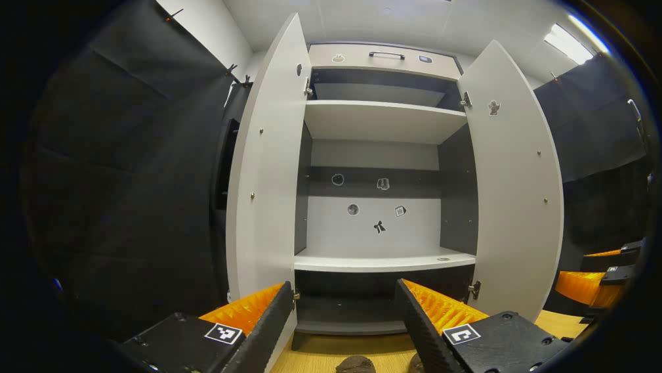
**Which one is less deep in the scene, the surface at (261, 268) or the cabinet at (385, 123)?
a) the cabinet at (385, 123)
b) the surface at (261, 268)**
b

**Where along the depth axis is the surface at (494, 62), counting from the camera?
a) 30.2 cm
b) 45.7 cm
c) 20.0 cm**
a

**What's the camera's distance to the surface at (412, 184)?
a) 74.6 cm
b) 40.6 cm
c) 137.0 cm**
a

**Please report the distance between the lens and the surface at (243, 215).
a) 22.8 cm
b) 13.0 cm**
a

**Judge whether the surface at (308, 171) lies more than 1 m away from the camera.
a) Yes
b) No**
b

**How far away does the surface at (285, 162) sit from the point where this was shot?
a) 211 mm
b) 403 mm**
b

